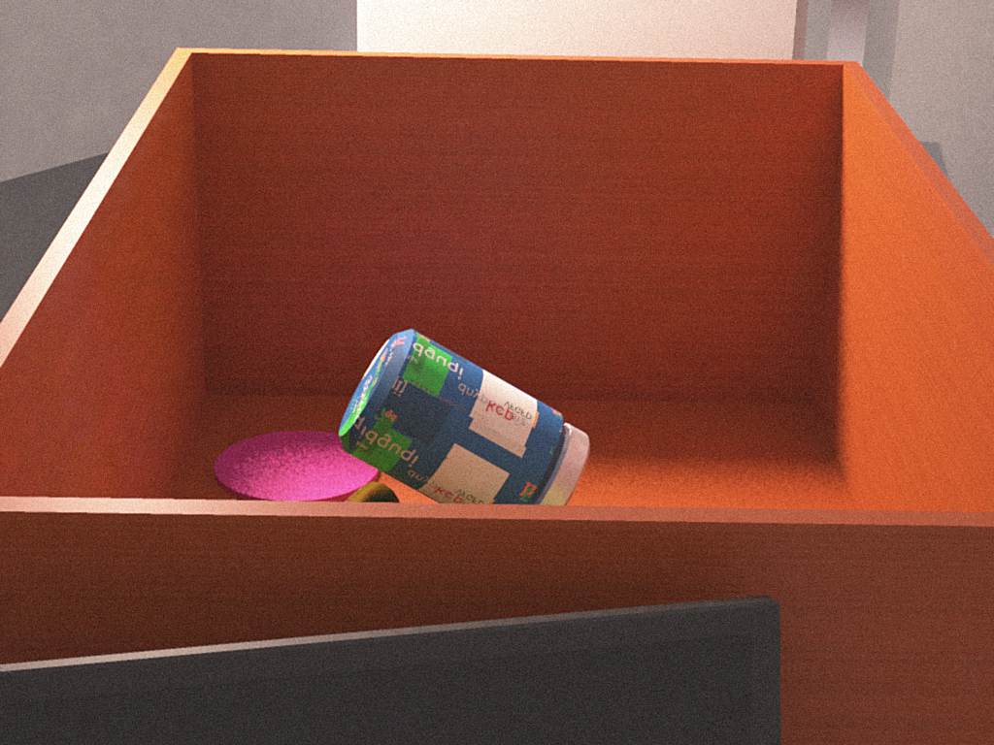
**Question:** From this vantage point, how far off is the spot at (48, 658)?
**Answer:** About 59.1 centimetres.

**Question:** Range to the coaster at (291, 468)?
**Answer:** About 109.4 centimetres.

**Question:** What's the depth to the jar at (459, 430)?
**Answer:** About 97.2 centimetres.

